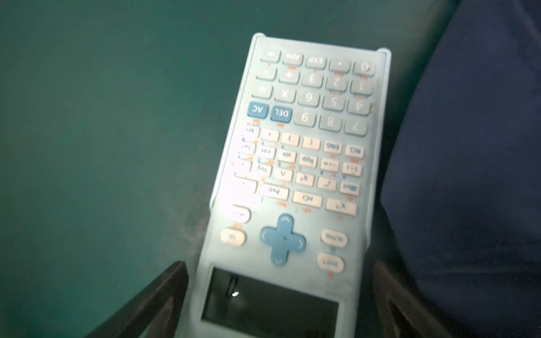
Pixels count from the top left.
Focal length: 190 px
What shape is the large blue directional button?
It is shaped like a plus sign.
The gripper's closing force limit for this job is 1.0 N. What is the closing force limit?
The closing force limit is 1.0 N.
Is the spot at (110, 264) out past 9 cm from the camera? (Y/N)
Y.
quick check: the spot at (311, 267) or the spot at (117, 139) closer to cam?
The spot at (311, 267).
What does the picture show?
A pale calculator lies upside down to the camera on a dark green surface, with dark blue material at the right and dark gripper fingers at the bottom.
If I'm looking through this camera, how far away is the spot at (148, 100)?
13 cm.
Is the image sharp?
No, slightly blurry.
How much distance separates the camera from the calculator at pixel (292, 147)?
10 cm.
